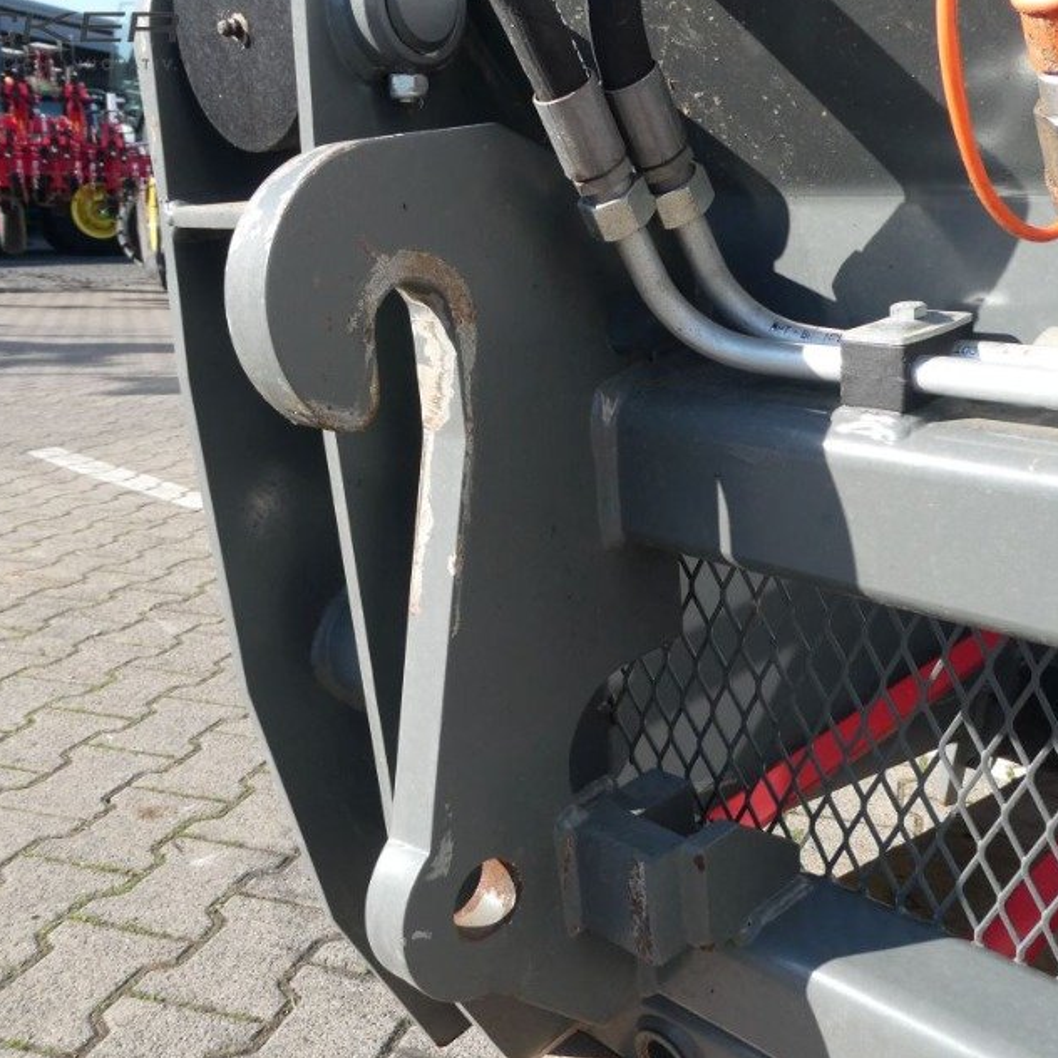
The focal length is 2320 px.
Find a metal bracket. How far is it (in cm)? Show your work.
Position in the image: (476, 526)
Endpoints: (419, 133), (539, 1005)
Span in the image = sqrt((539 - 419)^2 + (1005 - 133)^2) = 880 px
True span: about 40.9 cm
Distance = focal length * true span / span in the image = 2320 * 40.9 / 880 = 107.8 cm
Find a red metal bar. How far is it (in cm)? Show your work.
Position in the image: (857, 735)
Endpoints: (707, 817), (1000, 635)
Span in the image = sqrt((1000 - 707)^2 + (817 - 635)^2) = 345 px
True span: about 19.8 cm
Distance = focal length * true span / span in the image = 2320 * 19.8 / 345 = 133.1 cm
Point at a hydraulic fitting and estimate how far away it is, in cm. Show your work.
Position in the image: (596, 161)
Endpoints: (564, 96), (631, 233)
Span in the image = sqrt((631 - 564)^2 + (233 - 96)^2) = 153 px
True span: about 6.7 cm
Distance = focal length * true span / span in the image = 2320 * 6.7 / 153 = 101.6 cm
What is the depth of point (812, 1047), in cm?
109.7
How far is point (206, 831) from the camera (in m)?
1.787
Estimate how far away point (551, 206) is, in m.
1.079
